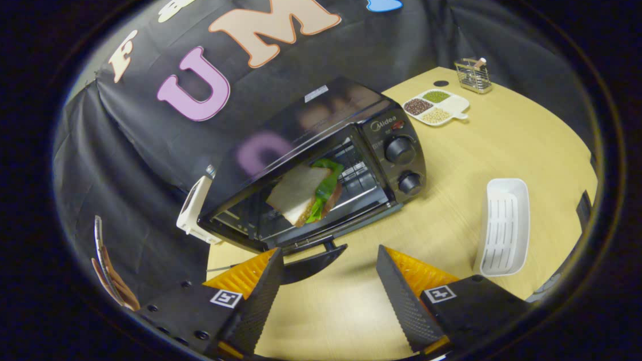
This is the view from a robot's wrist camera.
1. Range to the wooden table at <475, 153>?
25.9cm
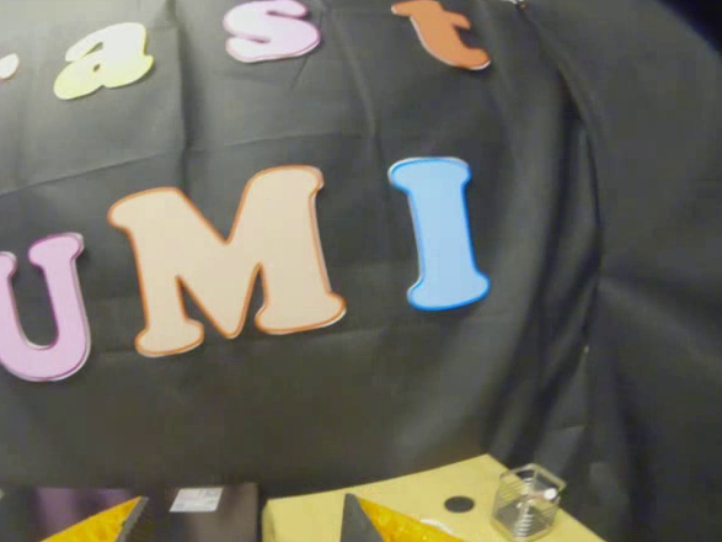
2. Range to the spot at <372, 115>?
72.1cm
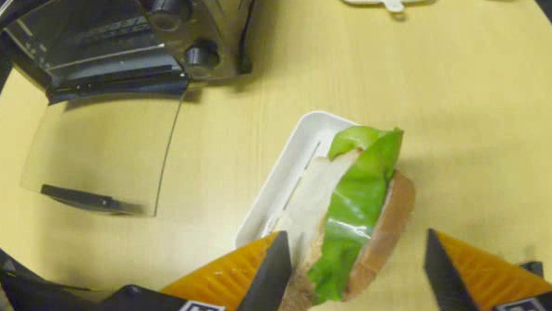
3. Range to the spot at <379, 107>?
29.5cm
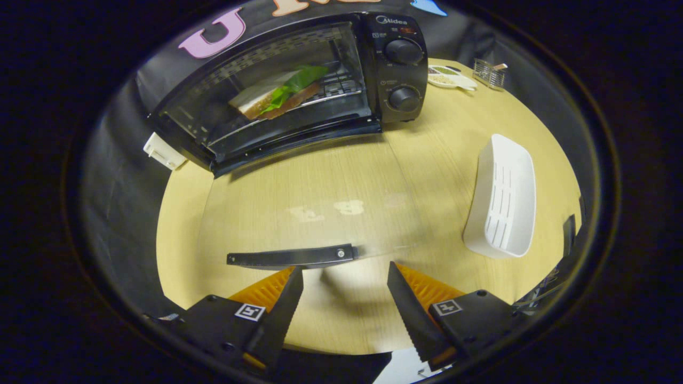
4. Range to the sandwich at <277, 96>?
15.5cm
